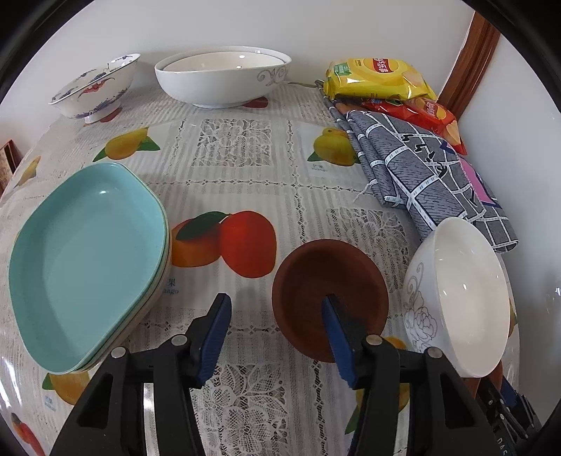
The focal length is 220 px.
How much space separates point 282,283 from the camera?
0.115m

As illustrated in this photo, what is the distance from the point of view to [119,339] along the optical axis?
8.4 cm

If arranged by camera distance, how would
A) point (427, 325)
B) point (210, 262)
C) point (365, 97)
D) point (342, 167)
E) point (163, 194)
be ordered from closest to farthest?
point (427, 325)
point (210, 262)
point (163, 194)
point (342, 167)
point (365, 97)

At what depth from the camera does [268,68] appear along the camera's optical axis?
0.609ft

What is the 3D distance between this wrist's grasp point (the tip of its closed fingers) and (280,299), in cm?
2.1

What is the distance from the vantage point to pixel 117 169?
12.6cm

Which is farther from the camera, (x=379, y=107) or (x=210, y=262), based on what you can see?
(x=379, y=107)

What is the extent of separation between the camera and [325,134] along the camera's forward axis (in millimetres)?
228

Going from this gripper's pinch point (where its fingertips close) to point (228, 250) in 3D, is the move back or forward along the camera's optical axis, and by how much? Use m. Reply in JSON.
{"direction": "forward", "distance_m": 0.019}

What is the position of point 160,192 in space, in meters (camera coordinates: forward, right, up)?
(0.165, -0.102, 0.045)

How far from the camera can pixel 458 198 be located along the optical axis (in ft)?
0.631

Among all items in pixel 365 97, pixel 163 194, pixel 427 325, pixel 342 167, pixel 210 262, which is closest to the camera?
pixel 427 325

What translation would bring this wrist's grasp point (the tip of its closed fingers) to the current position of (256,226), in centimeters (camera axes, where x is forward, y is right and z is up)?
(3.2, -1.5, 4.8)

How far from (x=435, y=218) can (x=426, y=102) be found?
1.033 feet

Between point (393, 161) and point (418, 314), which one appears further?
point (393, 161)

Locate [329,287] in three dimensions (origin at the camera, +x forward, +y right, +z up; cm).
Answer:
(12.8, 3.2, -2.6)

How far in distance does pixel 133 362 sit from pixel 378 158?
0.800 ft

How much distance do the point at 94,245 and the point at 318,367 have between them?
18.4 centimetres

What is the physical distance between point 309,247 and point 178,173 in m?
0.139

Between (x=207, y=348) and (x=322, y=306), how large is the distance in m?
0.062

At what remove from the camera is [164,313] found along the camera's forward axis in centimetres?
12.2

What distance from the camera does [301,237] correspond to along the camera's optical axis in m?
0.163

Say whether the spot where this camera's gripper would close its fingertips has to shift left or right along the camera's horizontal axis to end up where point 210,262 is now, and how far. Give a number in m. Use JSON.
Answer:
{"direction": "left", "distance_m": 0.046}

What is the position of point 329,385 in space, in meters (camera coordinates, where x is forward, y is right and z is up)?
(0.115, 0.034, -0.092)

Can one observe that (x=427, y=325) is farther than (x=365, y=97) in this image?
No

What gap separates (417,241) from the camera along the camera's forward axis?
0.177 m

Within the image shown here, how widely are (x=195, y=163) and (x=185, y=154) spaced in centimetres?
2.1
